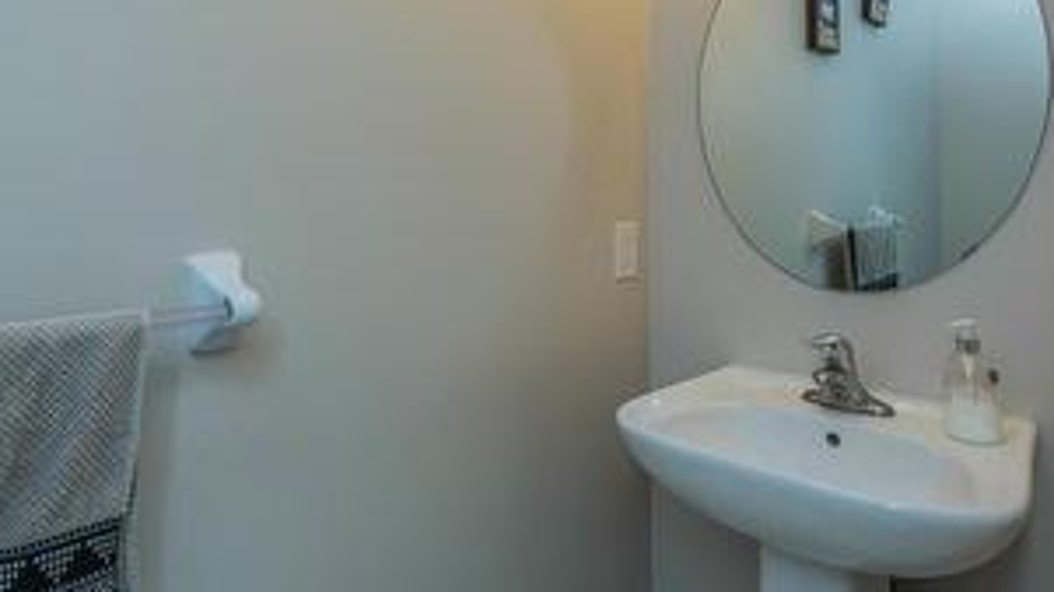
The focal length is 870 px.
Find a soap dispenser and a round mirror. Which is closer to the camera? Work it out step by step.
Soap dispenser: pixel (971, 390), depth ≈ 114.6 cm
Round mirror: pixel (877, 89), depth ≈ 131.8 cm
Depths: 114.6 < 131.8
Closer: soap dispenser
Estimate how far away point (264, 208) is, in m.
1.052
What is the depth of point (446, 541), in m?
1.253
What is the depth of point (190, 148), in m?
0.991
